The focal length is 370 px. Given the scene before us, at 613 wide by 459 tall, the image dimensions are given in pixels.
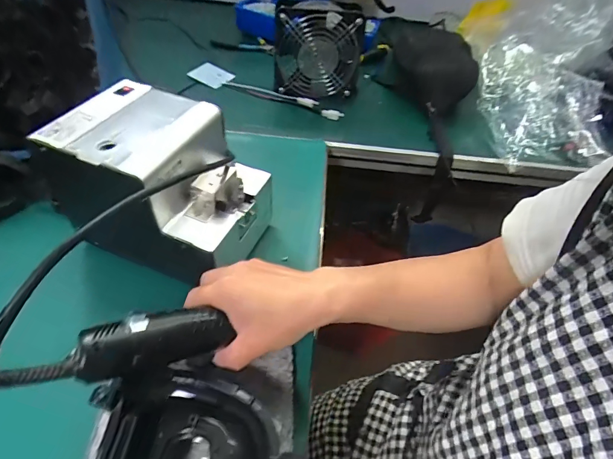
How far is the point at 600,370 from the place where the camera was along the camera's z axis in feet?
0.66

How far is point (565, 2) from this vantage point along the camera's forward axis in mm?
672

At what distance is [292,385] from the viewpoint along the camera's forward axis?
32.2 centimetres

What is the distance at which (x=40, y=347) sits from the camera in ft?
1.33

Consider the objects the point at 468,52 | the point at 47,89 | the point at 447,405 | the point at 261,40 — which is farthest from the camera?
the point at 261,40

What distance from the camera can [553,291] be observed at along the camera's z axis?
9.75 inches

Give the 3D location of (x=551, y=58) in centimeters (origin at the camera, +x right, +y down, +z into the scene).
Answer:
(40.6, -28.4, 60.7)

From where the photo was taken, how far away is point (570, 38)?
2.101 ft

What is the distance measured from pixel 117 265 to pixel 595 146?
2.397 feet

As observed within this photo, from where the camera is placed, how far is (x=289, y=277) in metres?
0.30

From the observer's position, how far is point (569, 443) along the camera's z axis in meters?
0.21

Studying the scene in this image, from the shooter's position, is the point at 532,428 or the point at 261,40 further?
the point at 261,40

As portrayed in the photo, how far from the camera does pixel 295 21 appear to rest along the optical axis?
59.0 cm

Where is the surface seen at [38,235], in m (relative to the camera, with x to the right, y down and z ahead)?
(-0.315, 0.007, 0.433)

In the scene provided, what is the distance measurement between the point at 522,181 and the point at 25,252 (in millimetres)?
729

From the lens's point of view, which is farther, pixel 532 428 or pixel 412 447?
pixel 412 447

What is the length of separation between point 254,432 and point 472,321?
0.22 meters

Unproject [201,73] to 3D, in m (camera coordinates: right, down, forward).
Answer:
(-0.203, -0.301, 0.709)

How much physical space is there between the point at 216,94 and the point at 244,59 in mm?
171

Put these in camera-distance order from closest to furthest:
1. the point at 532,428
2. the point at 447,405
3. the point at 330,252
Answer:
the point at 532,428 → the point at 447,405 → the point at 330,252

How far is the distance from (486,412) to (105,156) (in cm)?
35.5

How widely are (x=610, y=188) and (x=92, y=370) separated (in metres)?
0.34
